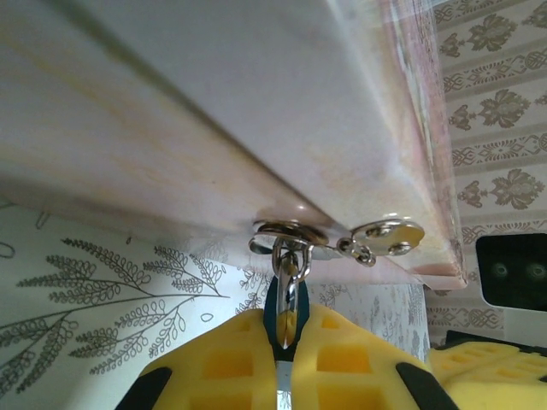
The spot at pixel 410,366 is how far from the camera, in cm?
6.2 cm, roughly.
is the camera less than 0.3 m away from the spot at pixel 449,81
no
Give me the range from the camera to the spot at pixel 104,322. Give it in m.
Roughly 0.092 m.
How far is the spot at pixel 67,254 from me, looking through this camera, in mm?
The depth is 86 mm.
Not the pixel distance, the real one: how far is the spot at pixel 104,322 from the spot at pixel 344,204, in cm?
That's roughly 7.4 cm.
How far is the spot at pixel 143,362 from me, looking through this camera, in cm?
Depth: 10.0 cm.
